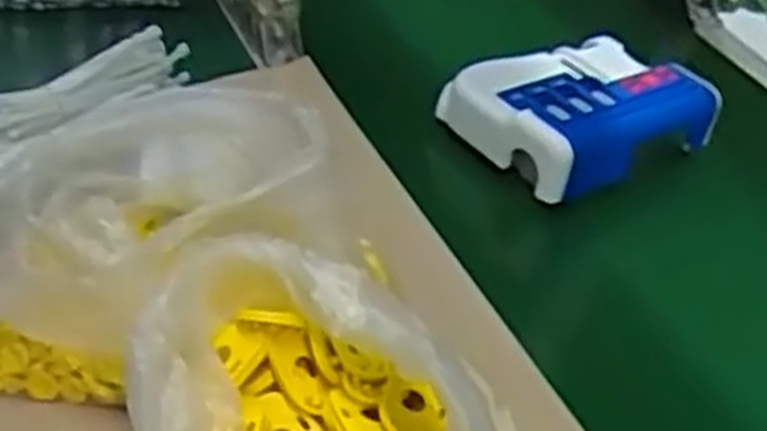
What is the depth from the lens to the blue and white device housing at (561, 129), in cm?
81.4
